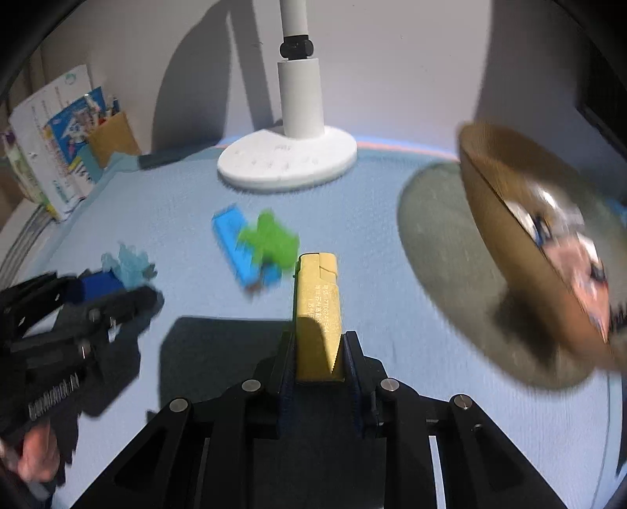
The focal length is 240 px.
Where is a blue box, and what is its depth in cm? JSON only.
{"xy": [241, 250], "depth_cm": 15.4}
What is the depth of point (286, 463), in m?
0.091
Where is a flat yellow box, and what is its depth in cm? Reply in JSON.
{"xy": [318, 309], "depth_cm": 12.3}
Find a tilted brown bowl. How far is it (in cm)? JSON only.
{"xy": [521, 250], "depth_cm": 7.9}
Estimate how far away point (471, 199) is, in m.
0.120
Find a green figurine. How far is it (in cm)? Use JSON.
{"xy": [270, 240], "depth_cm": 14.4}
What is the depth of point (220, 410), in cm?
6.2
